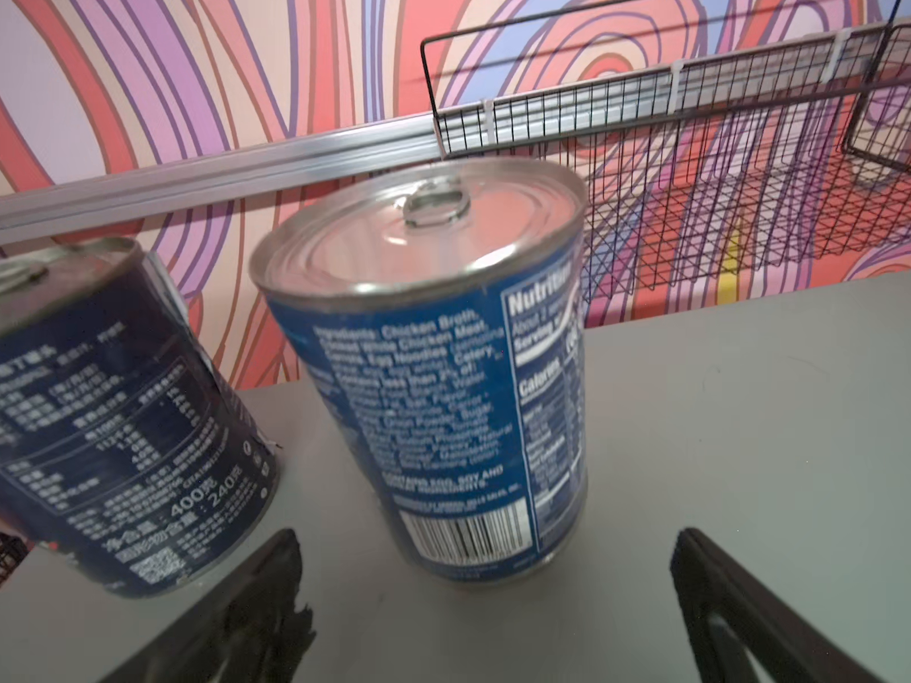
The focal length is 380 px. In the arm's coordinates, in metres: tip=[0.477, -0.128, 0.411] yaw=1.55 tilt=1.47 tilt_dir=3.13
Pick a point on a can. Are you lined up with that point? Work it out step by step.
Can: pixel (418, 278)
Spot straight below the gripper: (505, 643)
Gap right in the image ≈ -0.003 m
Gap up in the image ≈ 0.012 m
Image right, in the arm's axes = (cos(yaw), sin(yaw)) = (cos(1.55), sin(1.55)) = (0.021, 1.000)
Image up, in the arm's axes = (-sin(yaw), cos(yaw)) = (-1.000, 0.021)
Move = gap right × image right + gap up × image up = -0.003 × (0.021, 1.000) + 0.012 × (-1.000, 0.021) = (-0.012, -0.003) m
Goal = tip + move = (0.477, -0.128) + (-0.012, -0.003) = (0.465, -0.131) m
Length of the move = √((-0.012)² + (-0.003)²) = 0.012 m
Lined up (within 0.02 m)? 0.012 < 0.02, so yes
